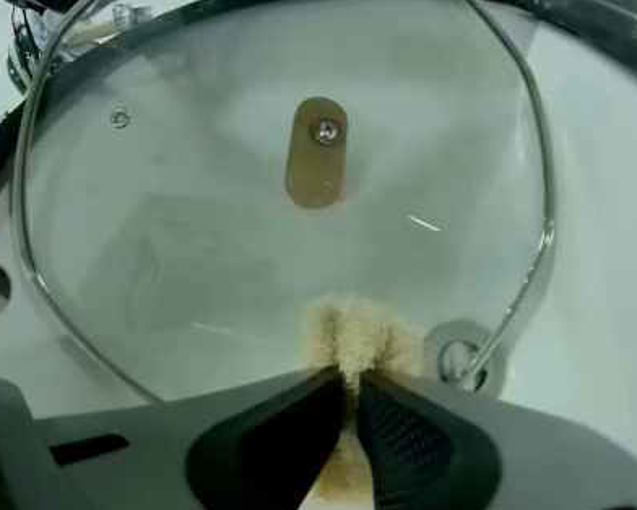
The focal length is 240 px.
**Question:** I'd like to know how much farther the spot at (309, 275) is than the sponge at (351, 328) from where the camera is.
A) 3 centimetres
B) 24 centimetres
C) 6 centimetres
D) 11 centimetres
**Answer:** C

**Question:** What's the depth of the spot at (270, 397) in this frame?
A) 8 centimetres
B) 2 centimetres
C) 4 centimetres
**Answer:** A

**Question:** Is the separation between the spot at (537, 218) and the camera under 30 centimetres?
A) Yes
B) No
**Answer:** A

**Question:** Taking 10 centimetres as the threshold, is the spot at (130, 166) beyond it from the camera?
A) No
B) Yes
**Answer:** B

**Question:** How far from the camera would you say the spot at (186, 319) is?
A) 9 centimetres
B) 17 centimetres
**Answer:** B

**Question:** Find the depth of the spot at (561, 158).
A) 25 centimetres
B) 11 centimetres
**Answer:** B

